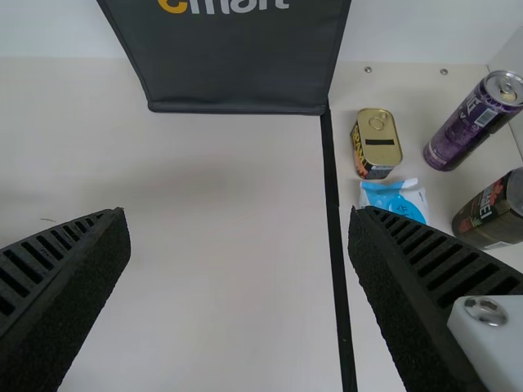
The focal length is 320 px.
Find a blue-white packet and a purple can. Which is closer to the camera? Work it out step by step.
Blue-white packet: at (404, 198), depth ~ 42.2 cm
Purple can: at (494, 101), depth ~ 37.2 cm
Compare the depths: 37.2 < 42.2
Closer: purple can
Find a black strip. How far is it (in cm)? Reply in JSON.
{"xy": [328, 142], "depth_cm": 52.1}
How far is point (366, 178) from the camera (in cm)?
48.4
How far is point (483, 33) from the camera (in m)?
0.55
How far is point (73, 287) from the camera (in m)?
0.08
